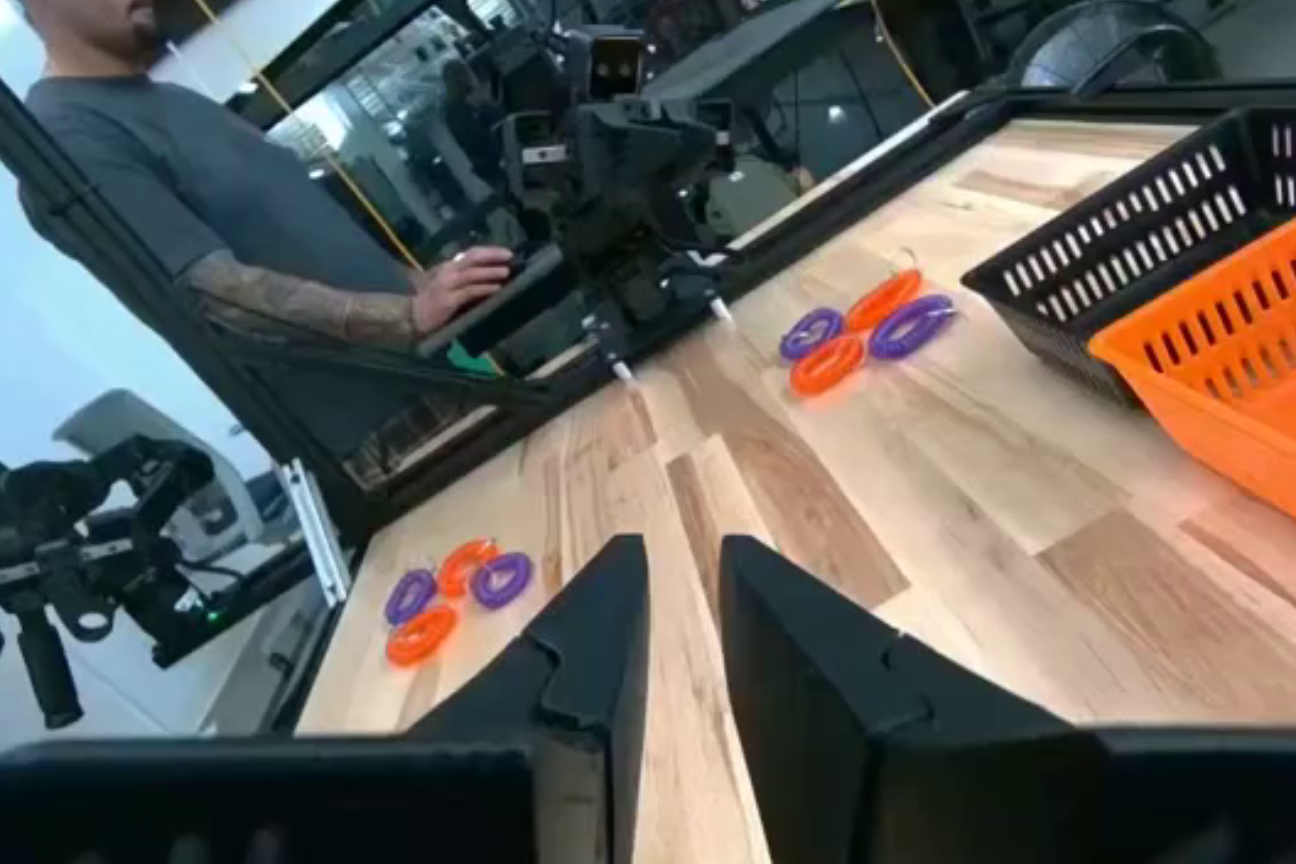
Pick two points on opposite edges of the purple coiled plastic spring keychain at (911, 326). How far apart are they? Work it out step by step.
Actual size ≈ 6.0 cm
Opposite edges: (872, 355), (949, 298)
Size in the image = √((949 - 872)² + (355 - 298)²) = 96 px
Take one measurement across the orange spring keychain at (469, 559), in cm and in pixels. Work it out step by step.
Actual size ≈ 5.1 cm
Opposite edges: (442, 593), (486, 540)
Size in the image = √((486 - 442)² + (593 - 540)²) = 69 px
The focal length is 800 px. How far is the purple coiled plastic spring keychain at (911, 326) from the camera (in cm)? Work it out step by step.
Depth = focal length × actual size / size in the image = 800 × 6.0 / 96 = 50.0 cm
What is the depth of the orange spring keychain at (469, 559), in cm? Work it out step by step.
Depth = focal length × actual size / size in the image = 800 × 5.1 / 69 = 59.1 cm
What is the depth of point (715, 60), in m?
1.251
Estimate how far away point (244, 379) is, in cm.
73.5
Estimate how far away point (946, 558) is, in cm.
34.0
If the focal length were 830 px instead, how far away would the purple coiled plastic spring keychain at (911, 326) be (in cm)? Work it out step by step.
Depth = focal length × actual size / size in the image = 830 × 6.0 / 96 = 51.9 cm
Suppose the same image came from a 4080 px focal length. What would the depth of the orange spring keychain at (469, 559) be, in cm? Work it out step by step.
Depth = focal length × actual size / size in the image = 4080 × 5.1 / 69 = 301.6 cm
